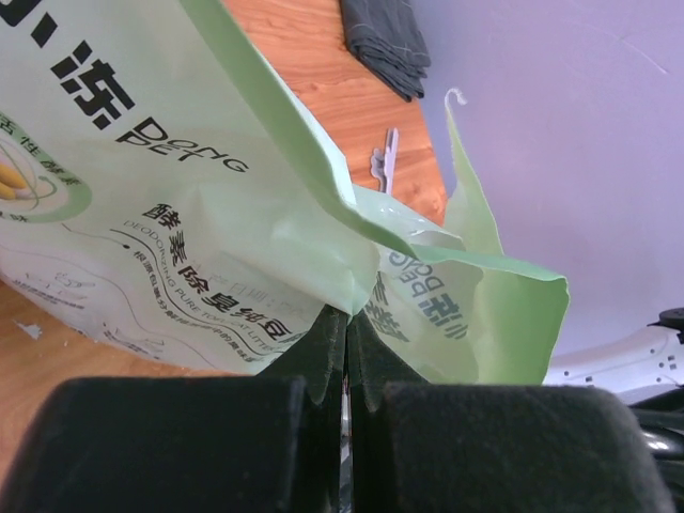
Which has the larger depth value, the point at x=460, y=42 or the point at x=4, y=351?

The point at x=460, y=42, it's more distant.

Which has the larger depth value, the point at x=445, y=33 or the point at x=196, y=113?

The point at x=445, y=33, it's more distant.

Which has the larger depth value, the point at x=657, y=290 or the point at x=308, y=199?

The point at x=657, y=290, it's more distant.

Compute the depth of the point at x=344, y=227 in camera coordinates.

Close to 5.4 inches.

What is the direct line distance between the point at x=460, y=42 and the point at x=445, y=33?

Around 1.2 inches.

